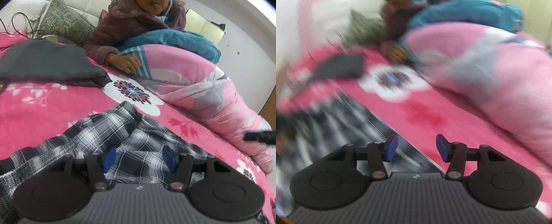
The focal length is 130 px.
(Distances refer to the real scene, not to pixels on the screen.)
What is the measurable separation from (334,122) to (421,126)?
0.226 metres

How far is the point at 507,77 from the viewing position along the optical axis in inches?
9.51

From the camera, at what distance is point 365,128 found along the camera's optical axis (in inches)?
11.20

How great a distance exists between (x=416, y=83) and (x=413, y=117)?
0.175m

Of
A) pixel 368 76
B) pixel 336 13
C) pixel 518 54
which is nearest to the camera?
pixel 518 54

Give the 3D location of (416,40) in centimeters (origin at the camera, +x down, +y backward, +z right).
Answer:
(-26.1, -43.8, 0.0)

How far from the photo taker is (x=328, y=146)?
22.5cm

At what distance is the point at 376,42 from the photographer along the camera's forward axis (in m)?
0.720

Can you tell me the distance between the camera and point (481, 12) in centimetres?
29.9

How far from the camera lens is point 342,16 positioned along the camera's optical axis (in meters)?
0.675

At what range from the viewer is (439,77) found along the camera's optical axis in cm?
37.7

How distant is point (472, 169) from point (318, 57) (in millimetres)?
1012

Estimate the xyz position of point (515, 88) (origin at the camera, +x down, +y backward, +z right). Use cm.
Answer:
(-4.9, -23.1, 22.6)

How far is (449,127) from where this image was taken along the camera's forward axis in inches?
13.04

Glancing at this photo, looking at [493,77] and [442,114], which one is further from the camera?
[442,114]

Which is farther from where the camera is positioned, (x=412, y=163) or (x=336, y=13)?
(x=336, y=13)

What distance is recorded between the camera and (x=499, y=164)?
0.200ft

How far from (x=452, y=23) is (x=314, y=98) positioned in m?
0.541

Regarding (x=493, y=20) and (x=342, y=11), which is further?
(x=342, y=11)

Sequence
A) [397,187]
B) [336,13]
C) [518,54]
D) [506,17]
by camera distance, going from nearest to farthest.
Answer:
[397,187]
[518,54]
[506,17]
[336,13]

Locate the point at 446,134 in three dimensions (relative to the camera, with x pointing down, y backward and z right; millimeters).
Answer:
(61, -314, 74)

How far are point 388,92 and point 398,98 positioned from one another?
0.048 metres

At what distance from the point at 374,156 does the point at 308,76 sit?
0.604 metres
